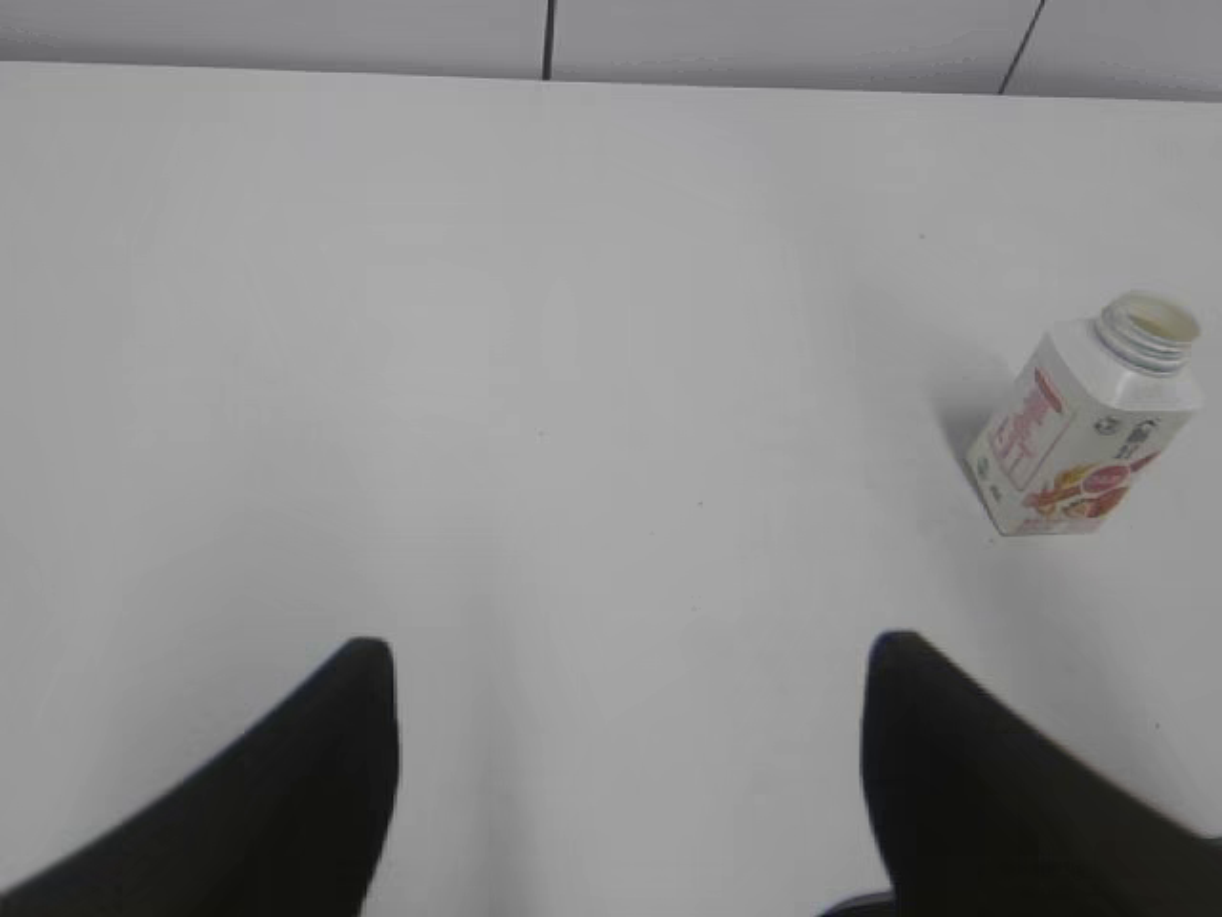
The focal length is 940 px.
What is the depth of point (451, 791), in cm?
34.9
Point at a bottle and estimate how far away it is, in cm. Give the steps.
Position in the image: (1085, 419)
Endpoints: (994, 525), (1179, 302)
Apparent span = sqrt((1179 - 994)**2 + (525 - 302)**2) = 290 px
Real span ~ 12.9 cm
Distance = focal length * real span / apparent span = 940 * 12.9 / 290 = 41.8 cm
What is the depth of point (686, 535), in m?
0.44
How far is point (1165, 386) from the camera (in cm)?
40.2
